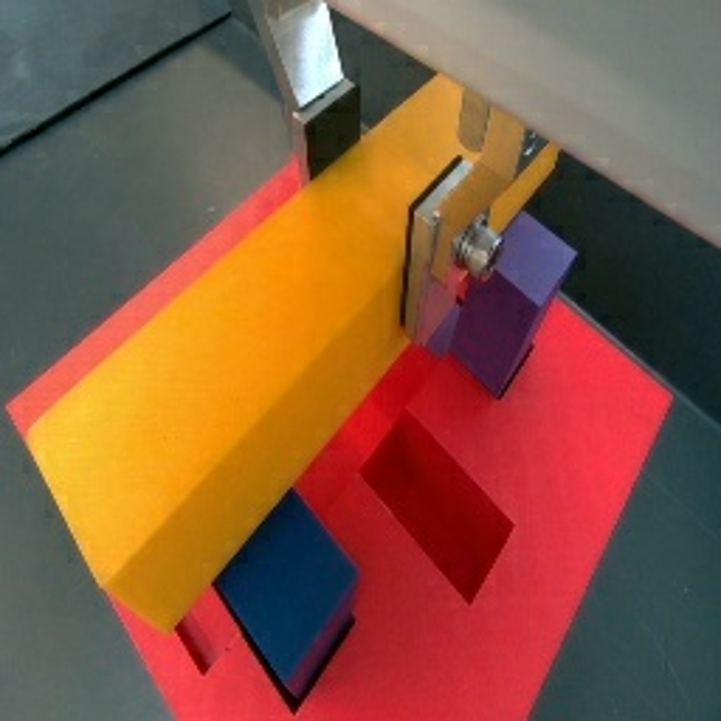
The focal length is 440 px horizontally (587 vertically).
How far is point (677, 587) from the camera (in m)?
0.234
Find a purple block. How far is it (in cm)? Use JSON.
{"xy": [499, 322], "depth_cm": 18.7}
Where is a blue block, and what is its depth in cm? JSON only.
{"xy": [291, 587], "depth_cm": 12.6}
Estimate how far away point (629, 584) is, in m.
0.234
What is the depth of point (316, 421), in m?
0.121
